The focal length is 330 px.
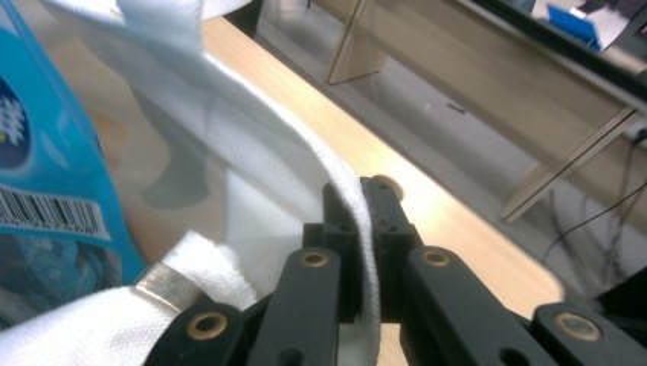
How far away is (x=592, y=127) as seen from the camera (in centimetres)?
124.9

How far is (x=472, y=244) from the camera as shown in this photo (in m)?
0.43

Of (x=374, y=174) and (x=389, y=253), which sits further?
(x=374, y=174)

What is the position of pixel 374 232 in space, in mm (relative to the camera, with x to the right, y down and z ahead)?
(13, 13, 83)

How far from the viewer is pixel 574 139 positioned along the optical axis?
1304 mm

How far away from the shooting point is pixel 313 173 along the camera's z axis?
11.8 cm

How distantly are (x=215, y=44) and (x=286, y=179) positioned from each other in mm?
490

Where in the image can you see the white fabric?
(305, 153)

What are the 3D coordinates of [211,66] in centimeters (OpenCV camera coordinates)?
(-3.9, -4.1, 11.5)

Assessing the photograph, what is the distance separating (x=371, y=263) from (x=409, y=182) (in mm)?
409

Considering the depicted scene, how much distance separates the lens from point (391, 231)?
0.260 ft

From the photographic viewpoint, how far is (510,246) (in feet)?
1.50

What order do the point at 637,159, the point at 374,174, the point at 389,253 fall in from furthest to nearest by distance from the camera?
the point at 637,159, the point at 374,174, the point at 389,253

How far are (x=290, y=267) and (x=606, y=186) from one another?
1.72m

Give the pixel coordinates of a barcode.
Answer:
(49, 212)

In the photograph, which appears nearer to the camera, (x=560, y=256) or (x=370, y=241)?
(x=370, y=241)

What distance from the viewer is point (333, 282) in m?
0.06

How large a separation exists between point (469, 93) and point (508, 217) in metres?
0.68

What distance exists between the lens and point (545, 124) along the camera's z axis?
4.388ft
